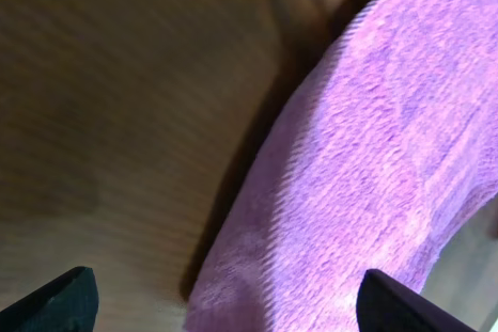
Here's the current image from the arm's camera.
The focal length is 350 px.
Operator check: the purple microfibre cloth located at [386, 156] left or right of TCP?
right
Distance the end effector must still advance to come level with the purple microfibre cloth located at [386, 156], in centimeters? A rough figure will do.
11 cm
